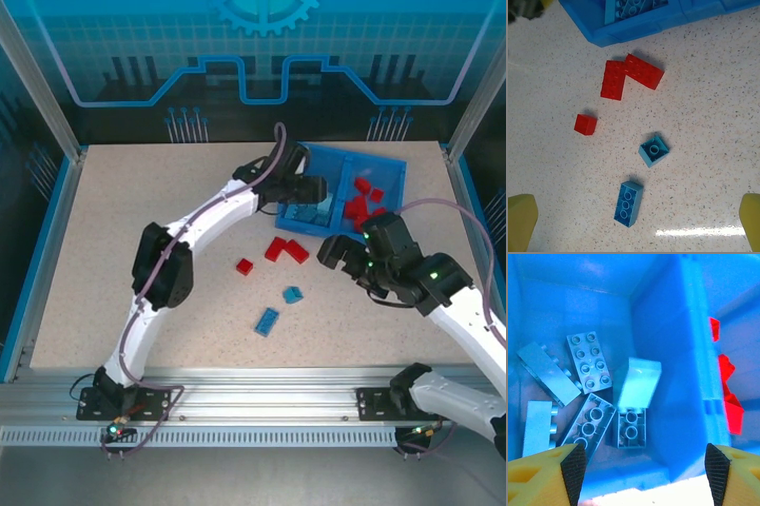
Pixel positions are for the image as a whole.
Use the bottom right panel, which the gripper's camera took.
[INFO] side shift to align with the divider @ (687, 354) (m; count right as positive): 0.03
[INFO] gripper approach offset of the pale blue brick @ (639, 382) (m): 0.11
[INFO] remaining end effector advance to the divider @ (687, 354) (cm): 10
